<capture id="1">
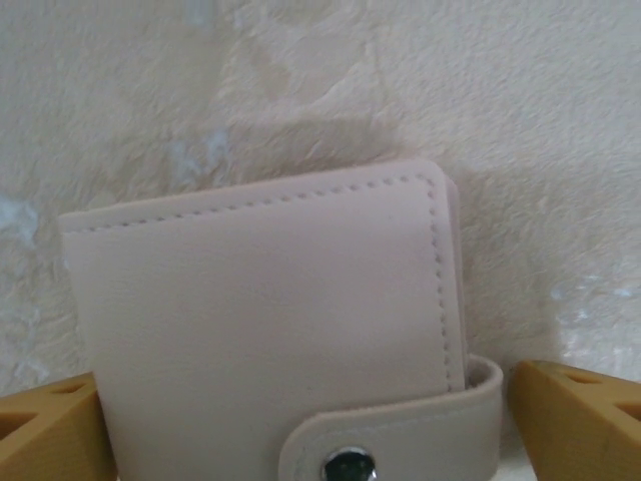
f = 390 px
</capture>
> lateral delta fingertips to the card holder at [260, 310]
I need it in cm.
left 1.0 cm
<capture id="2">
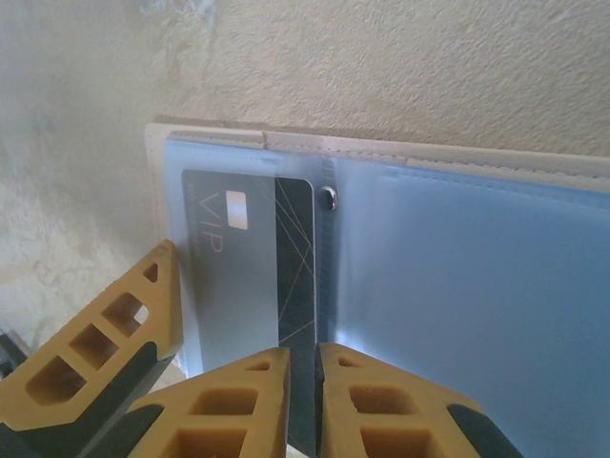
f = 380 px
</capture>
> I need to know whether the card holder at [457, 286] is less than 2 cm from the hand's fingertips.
no
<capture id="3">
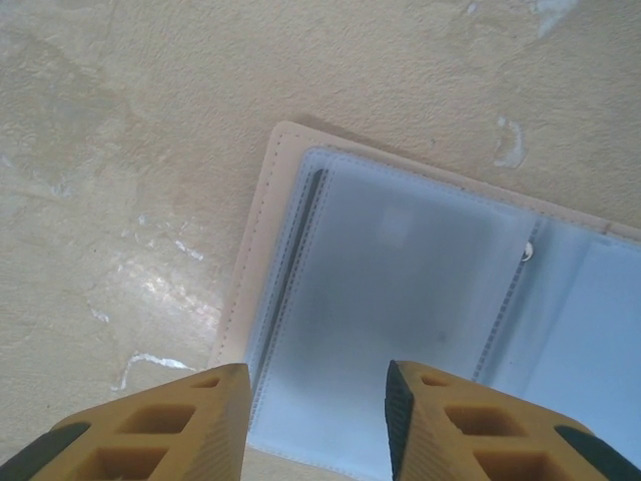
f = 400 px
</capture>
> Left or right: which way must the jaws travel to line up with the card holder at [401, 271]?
right
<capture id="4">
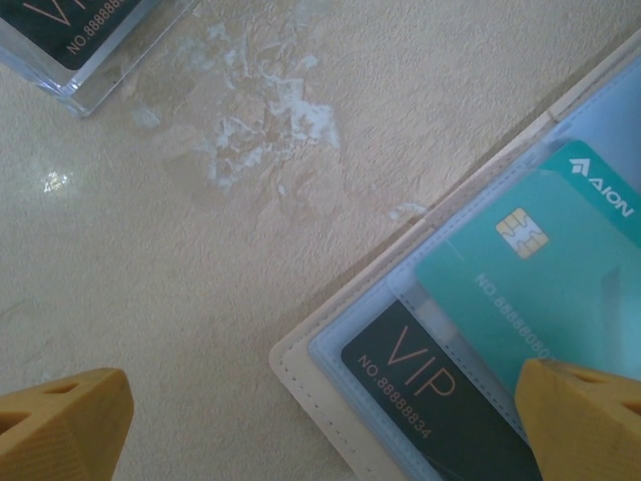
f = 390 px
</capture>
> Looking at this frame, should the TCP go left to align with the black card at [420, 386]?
no
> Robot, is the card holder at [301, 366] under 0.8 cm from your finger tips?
no
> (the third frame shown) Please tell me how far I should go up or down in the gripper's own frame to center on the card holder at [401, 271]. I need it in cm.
up 1.0 cm
